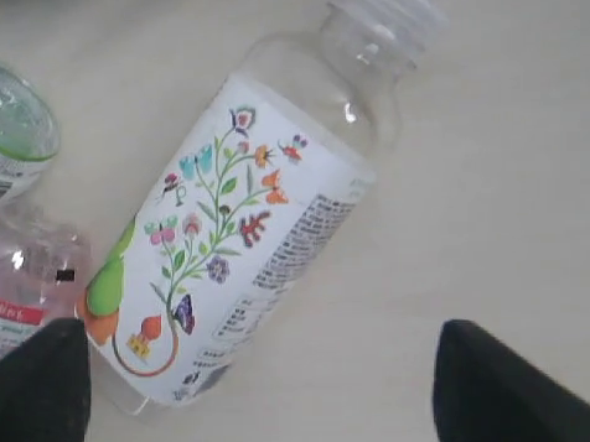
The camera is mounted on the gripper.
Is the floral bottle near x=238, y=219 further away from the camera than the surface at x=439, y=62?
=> No.
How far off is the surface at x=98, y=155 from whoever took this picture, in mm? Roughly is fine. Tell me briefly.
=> Maybe 298 millimetres.
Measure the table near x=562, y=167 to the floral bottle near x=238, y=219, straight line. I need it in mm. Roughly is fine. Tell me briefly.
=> 120 millimetres or so.
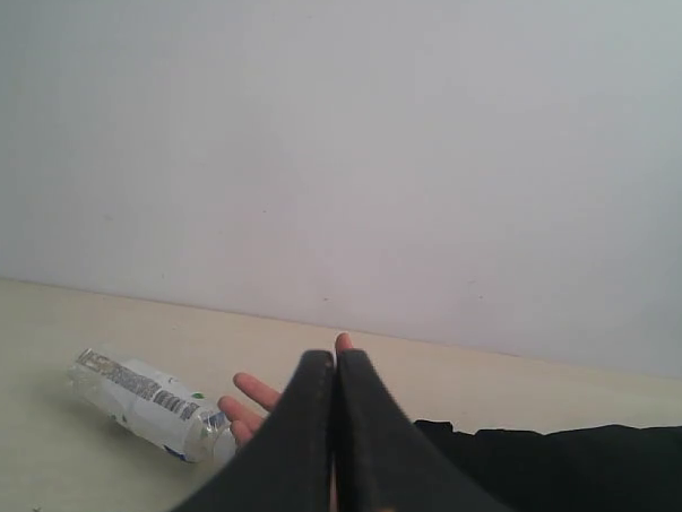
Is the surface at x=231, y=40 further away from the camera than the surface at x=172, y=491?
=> Yes.
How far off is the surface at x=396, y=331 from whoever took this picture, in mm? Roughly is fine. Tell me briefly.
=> Maybe 795 millimetres.
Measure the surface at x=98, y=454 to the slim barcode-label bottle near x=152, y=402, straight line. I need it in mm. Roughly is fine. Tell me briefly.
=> 74 millimetres or so.
